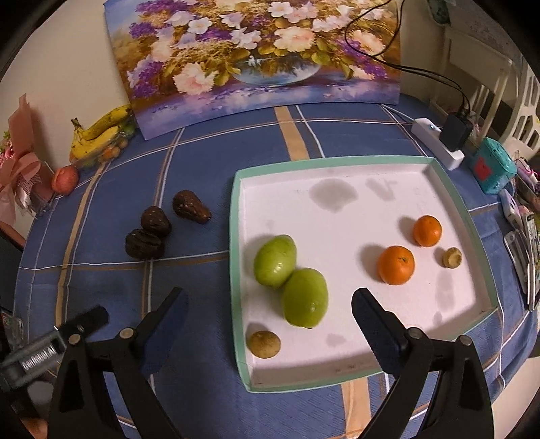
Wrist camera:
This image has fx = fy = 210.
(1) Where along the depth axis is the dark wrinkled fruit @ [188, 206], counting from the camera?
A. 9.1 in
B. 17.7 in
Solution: A. 9.1 in
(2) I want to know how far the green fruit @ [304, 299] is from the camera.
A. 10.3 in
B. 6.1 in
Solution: B. 6.1 in
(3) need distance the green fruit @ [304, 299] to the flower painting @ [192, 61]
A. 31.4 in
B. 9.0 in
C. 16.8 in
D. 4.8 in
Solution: C. 16.8 in
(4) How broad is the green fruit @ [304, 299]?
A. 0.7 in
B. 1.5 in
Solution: B. 1.5 in
